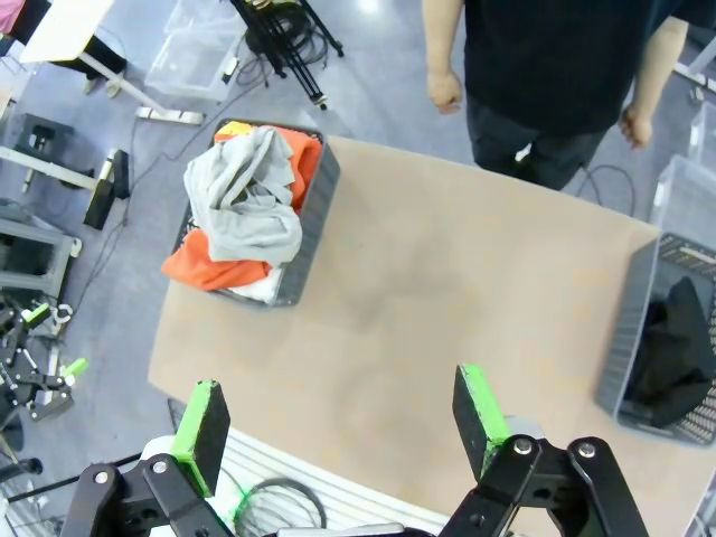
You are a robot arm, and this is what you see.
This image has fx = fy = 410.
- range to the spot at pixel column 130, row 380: 1.821 m
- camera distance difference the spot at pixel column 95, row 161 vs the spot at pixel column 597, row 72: 1.535 m
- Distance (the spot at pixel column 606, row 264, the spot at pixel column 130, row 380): 2.071 m
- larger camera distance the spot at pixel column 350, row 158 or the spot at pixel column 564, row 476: The spot at pixel column 350, row 158
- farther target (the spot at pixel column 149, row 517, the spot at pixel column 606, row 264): The spot at pixel column 606, row 264
